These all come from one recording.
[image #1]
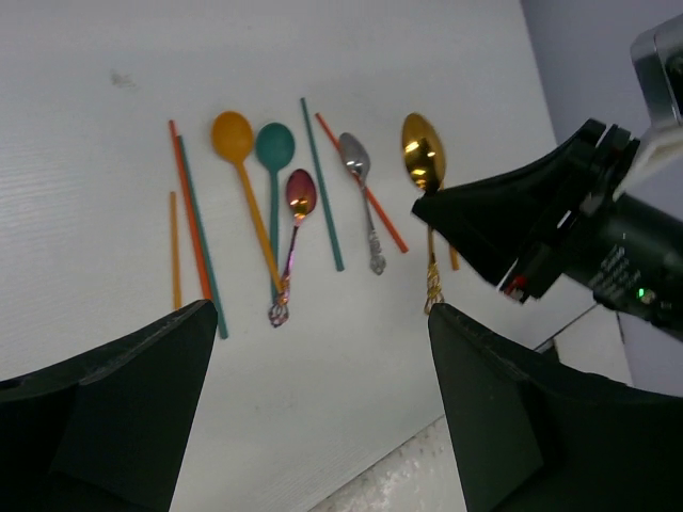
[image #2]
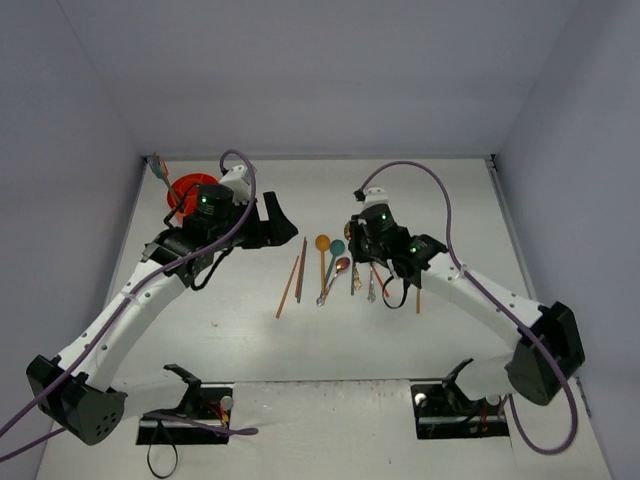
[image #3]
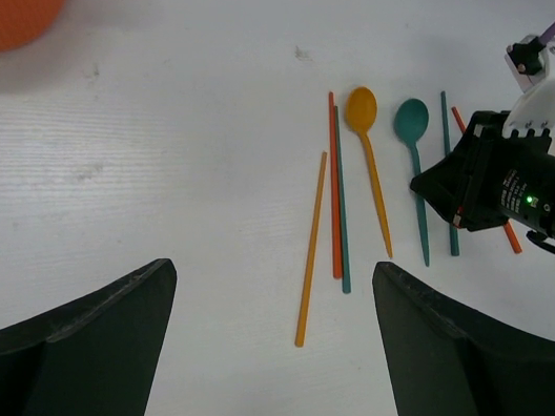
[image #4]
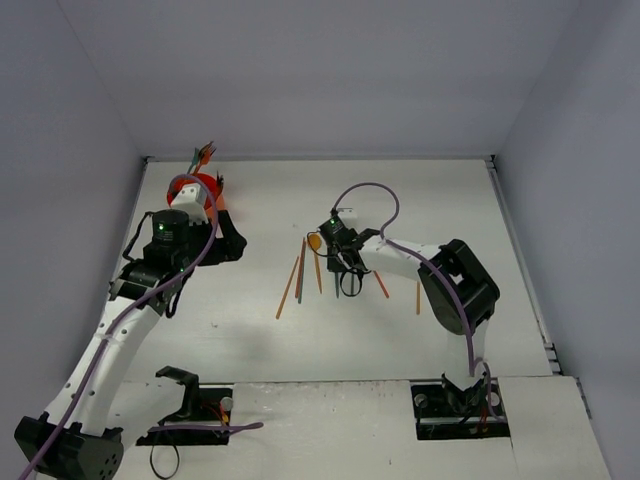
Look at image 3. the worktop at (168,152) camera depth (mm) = 362
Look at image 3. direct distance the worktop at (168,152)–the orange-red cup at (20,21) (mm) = 137
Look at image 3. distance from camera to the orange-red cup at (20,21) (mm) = 295
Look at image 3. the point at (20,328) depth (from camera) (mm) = 86
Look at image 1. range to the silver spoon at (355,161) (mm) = 457
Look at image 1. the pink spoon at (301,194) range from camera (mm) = 419
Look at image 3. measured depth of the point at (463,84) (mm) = 478
